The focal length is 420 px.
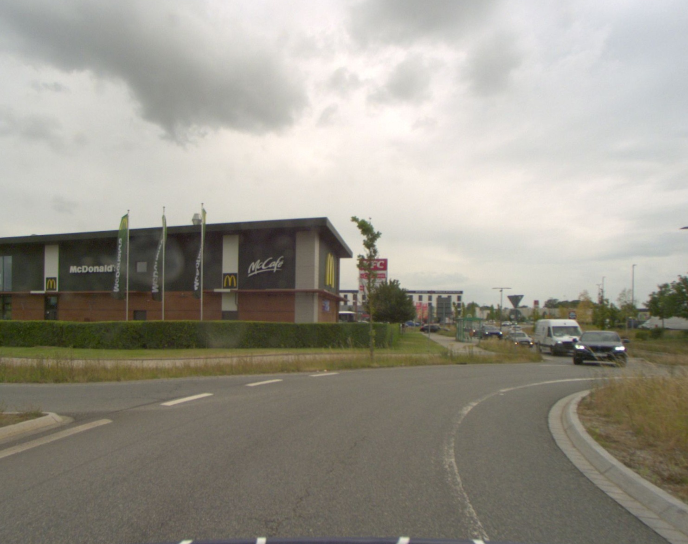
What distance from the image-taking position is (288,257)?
34.9m

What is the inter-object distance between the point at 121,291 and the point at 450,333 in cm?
4173

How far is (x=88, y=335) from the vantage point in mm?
19883

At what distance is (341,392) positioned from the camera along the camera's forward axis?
33.1 feet

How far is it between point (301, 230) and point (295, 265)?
106 inches

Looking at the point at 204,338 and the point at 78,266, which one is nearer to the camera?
the point at 204,338

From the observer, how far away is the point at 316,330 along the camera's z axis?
26323 mm

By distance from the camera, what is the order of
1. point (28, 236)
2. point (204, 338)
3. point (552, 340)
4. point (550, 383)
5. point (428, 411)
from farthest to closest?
point (28, 236) → point (552, 340) → point (204, 338) → point (550, 383) → point (428, 411)

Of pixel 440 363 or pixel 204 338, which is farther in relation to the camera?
pixel 204 338

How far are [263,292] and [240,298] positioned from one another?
259 centimetres

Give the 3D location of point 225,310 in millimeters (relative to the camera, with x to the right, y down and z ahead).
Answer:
(-10005, 3146, 34035)

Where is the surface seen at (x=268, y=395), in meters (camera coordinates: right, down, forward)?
(-1.78, 2.83, 9.39)

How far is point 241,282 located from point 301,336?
418 inches

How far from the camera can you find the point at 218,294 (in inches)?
1347

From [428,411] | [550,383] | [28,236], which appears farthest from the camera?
[28,236]

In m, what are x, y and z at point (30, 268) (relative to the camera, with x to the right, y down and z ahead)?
(-30.93, -0.65, 37.00)

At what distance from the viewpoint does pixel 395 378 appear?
13348mm

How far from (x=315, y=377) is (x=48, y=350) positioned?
14.8 meters

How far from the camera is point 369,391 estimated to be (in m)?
10.4

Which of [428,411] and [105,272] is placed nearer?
[428,411]

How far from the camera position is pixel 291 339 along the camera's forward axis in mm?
25392

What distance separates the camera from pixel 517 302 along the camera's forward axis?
83.7ft

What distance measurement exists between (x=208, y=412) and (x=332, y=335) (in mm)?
19637
